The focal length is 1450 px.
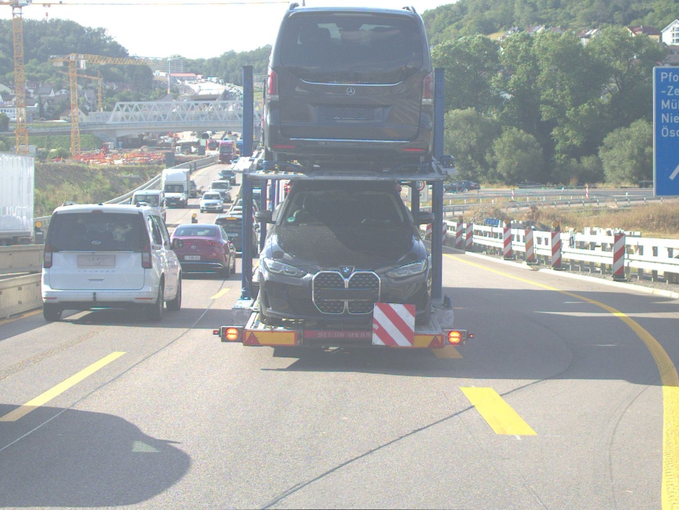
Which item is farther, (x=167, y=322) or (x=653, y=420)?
(x=167, y=322)

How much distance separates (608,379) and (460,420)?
3.63 m

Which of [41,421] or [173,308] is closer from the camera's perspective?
[41,421]

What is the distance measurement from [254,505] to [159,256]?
14321 mm

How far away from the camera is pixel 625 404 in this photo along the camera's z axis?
12.5 metres

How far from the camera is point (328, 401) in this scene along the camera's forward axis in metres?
12.3

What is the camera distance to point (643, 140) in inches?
1350

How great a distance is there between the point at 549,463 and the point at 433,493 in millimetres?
1483

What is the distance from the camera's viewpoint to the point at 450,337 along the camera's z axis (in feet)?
48.3

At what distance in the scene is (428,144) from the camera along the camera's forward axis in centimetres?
1531

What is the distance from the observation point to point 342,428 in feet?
34.7

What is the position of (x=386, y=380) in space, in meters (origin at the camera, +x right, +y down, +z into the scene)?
(0.46, 1.20, 14.07)

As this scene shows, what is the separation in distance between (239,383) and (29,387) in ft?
6.32

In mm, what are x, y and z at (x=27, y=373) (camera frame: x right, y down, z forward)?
(-3080, 1159, 14361)

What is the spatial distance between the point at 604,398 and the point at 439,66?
166 inches

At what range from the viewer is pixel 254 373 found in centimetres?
1447

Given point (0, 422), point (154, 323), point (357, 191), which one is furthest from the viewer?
point (154, 323)

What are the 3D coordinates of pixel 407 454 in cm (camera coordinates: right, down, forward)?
(45, 130, 957)

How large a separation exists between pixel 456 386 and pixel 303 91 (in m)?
3.52

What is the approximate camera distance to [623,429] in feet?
36.0

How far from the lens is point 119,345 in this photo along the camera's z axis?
17.8 m

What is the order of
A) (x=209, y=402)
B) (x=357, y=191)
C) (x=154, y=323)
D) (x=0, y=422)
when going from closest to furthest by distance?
(x=0, y=422), (x=209, y=402), (x=357, y=191), (x=154, y=323)

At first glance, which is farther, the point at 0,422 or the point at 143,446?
the point at 0,422
